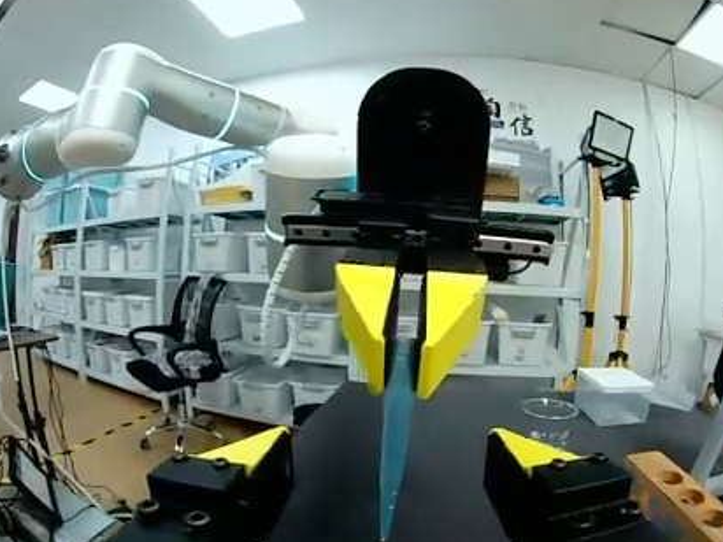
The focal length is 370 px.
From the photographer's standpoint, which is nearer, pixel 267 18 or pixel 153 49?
pixel 267 18

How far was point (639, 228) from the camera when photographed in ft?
6.525

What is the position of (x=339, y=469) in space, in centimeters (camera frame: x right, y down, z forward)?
(-2.8, 21.8, 36.8)

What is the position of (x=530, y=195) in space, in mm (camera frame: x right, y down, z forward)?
(1087, -510, 2197)

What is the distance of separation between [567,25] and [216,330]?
293.5 centimetres

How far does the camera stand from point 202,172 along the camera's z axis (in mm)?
2738

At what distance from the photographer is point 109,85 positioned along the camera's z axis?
38.3cm

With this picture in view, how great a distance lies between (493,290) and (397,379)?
1806mm

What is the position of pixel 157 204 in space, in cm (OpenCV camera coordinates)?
(-141.7, -48.2, 226.0)

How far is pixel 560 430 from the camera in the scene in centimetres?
30.6

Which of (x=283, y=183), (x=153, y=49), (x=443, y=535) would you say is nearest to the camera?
(x=443, y=535)

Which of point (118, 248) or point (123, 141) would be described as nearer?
point (123, 141)

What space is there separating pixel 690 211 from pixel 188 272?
139.91 inches

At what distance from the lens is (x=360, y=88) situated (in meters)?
2.518

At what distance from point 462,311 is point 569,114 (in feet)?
8.979

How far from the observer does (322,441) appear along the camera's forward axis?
17.35 inches

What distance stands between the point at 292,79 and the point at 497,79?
1.568m

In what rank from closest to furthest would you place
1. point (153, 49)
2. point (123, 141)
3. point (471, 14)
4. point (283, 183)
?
point (283, 183) < point (123, 141) < point (471, 14) < point (153, 49)

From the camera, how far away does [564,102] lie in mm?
2164

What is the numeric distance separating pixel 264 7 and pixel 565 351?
2.843 metres

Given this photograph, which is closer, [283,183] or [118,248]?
[283,183]

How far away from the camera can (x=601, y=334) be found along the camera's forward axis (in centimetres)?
200.0

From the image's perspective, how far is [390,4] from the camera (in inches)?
73.32
